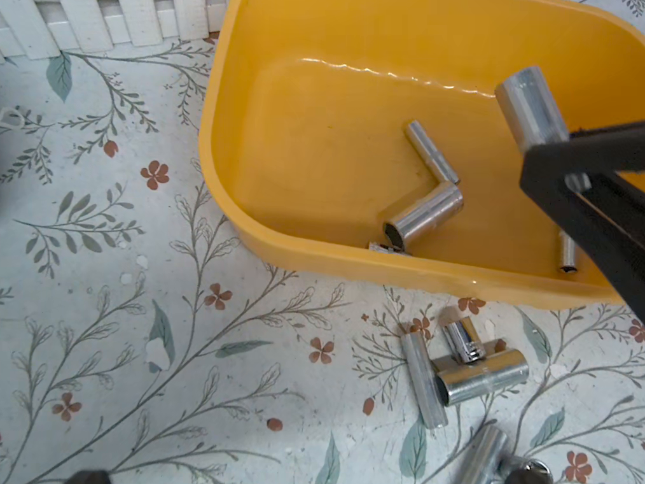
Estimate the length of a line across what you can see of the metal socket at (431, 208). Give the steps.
True span ≈ 5.1 cm
Endpoints: (389, 239), (459, 189)
Span in pixels = √((459 - 389)² + (239 - 189)²) = 86 px
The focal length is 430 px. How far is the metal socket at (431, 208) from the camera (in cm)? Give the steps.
Depth = focal length × true span / span in pixels = 430 × 5.1 / 86 = 25.5 cm
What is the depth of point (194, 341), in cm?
22.4
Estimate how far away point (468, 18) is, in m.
0.252
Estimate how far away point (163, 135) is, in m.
0.258
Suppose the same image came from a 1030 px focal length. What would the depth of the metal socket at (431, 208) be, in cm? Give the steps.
Depth = focal length × true span / span in pixels = 1030 × 5.1 / 86 = 61.1 cm
